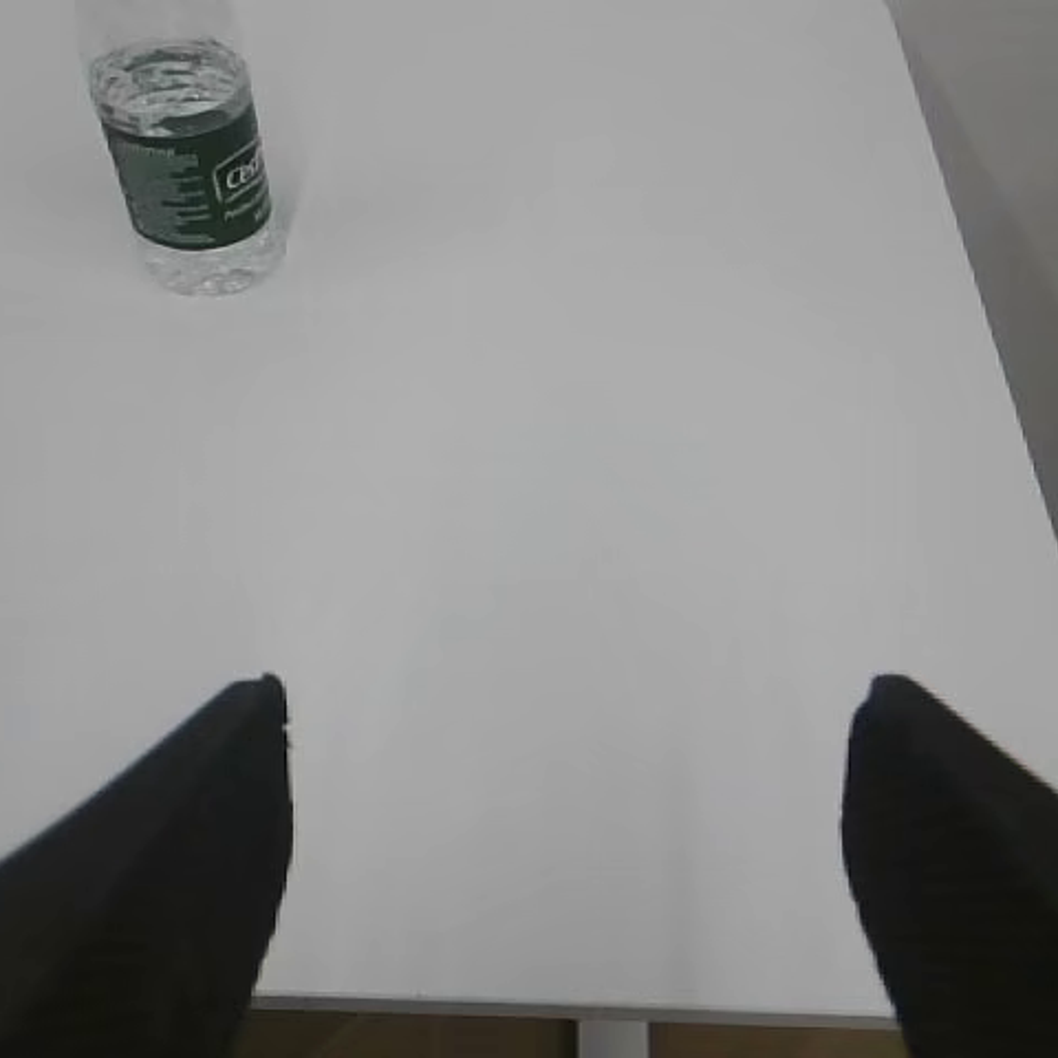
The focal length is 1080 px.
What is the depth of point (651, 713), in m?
0.354
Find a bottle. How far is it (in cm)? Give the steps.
Pixel: (168, 82)
Endpoints: (113, 156), (257, 124)
Size in the image = √((257 − 113)² + (156 − 124)²) = 148 px
Actual size ≈ 5.6 cm
Depth = focal length × actual size / size in the image = 1080 × 5.6 / 148 = 40.9 cm
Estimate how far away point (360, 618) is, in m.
0.371
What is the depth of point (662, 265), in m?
0.504
